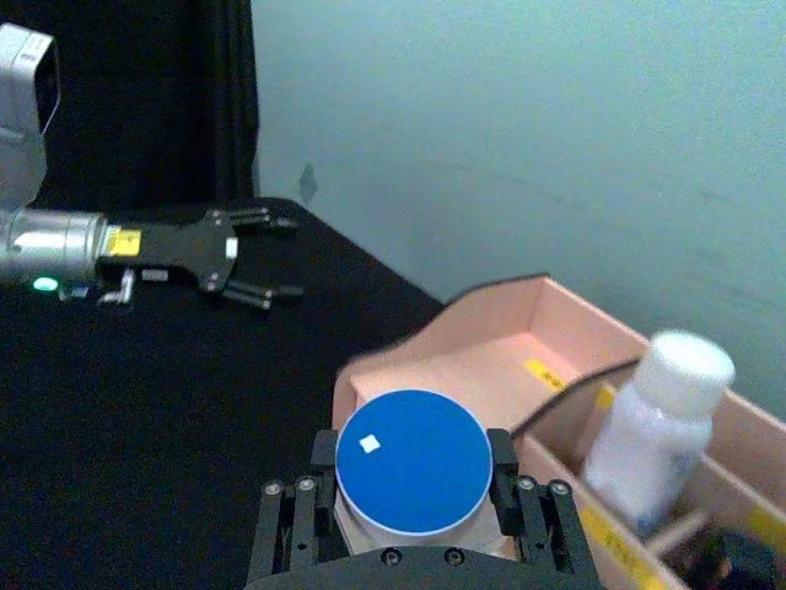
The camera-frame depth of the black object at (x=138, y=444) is 0.376 m.
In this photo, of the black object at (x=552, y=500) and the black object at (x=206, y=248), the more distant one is the black object at (x=206, y=248).
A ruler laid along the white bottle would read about 0.097 m.
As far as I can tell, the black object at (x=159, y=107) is 0.865 m from the camera.
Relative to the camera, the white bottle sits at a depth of 0.219 m.
